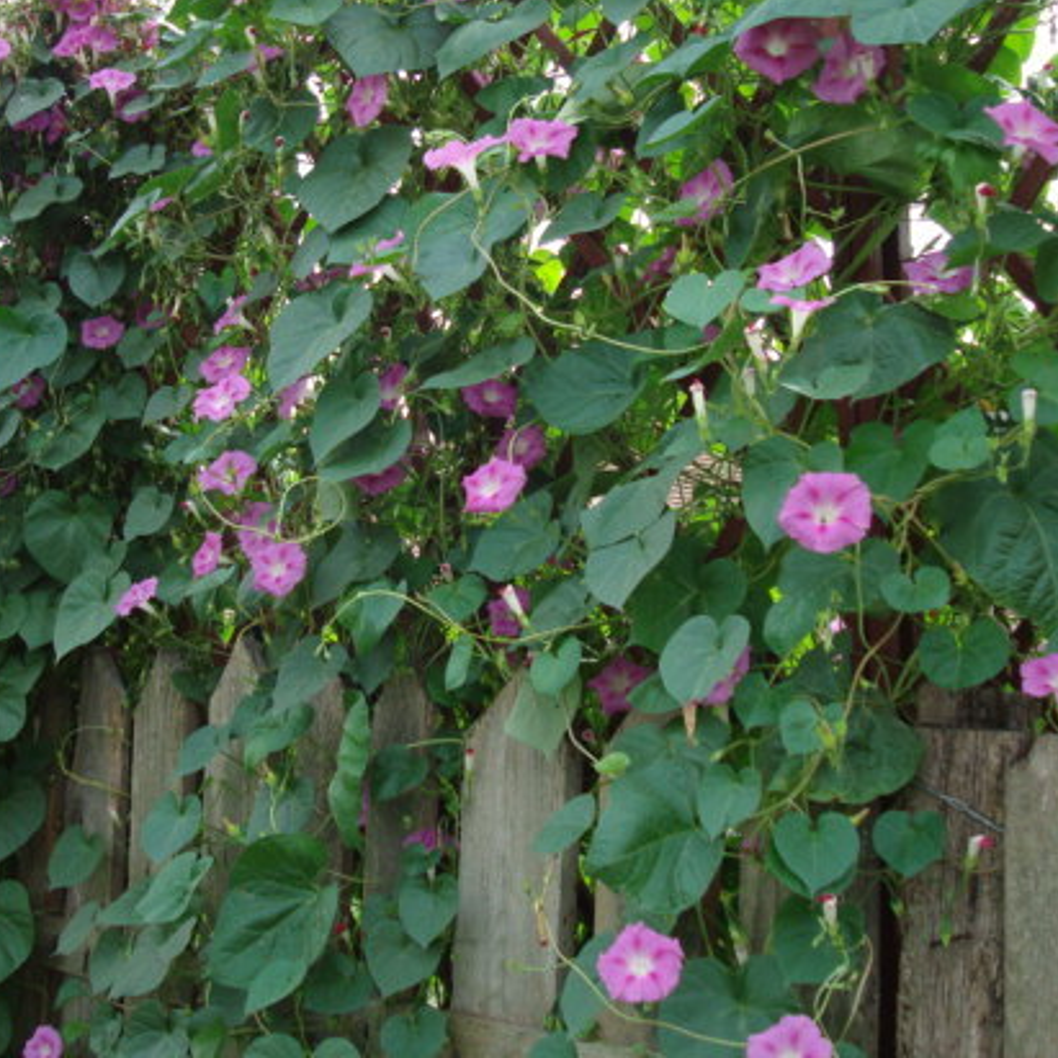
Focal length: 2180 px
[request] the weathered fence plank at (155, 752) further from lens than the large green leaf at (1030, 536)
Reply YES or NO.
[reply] YES.
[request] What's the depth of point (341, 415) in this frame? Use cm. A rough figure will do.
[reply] 169
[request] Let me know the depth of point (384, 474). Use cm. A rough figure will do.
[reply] 171
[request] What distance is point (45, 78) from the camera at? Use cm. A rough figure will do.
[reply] 219
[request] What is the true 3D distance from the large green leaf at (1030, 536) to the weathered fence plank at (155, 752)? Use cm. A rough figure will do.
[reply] 93
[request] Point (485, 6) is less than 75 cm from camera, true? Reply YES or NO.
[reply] NO.
